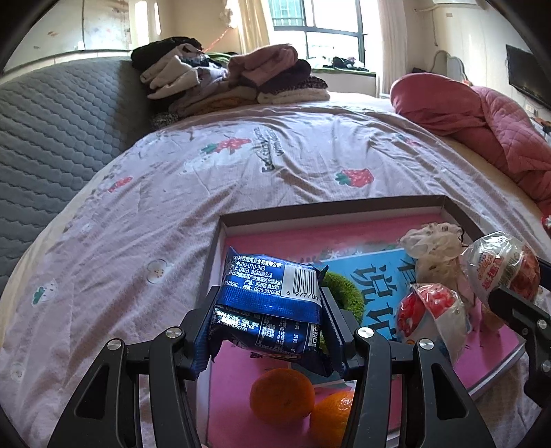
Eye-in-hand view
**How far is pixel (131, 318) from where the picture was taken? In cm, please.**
The depth is 15.9 cm.

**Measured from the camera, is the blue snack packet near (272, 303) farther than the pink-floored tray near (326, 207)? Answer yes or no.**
No

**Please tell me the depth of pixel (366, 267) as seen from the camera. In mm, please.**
186 mm or so.

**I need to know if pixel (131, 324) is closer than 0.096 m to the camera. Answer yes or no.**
No

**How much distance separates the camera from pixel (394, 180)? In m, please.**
0.303 m from the camera.

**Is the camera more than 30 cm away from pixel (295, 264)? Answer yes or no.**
No

